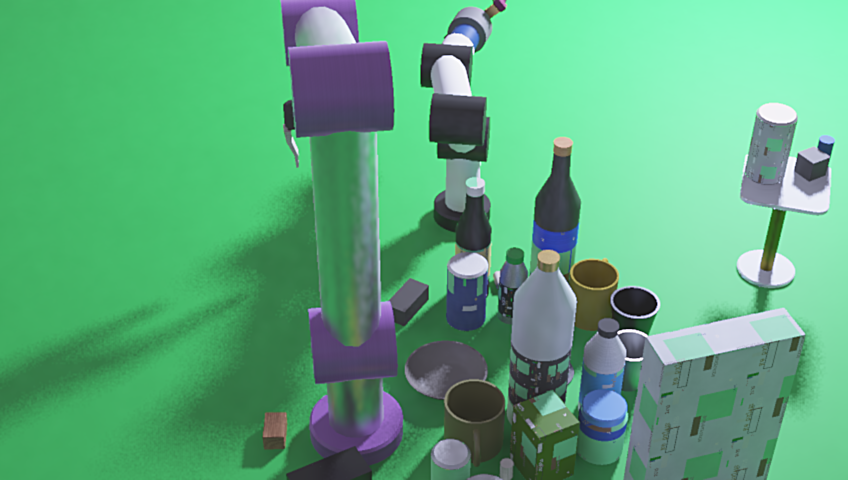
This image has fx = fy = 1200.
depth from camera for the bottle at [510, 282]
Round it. 1.9 m
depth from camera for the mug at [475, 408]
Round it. 1.8 m
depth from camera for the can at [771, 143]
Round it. 1.9 m
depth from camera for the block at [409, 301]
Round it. 2.0 m
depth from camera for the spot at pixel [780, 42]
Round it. 2.8 m
